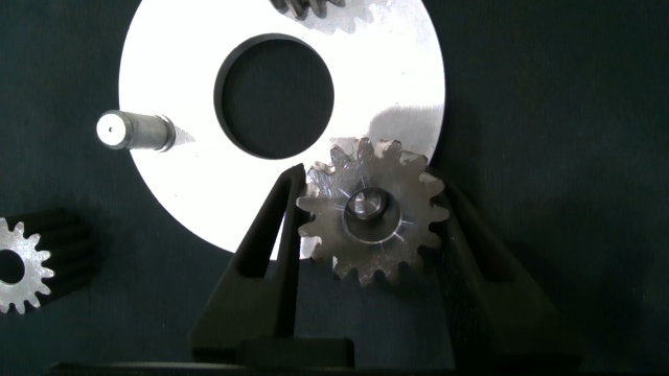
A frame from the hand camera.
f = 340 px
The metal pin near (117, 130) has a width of 13 millimeters.
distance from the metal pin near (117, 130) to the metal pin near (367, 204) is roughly 91 millimeters
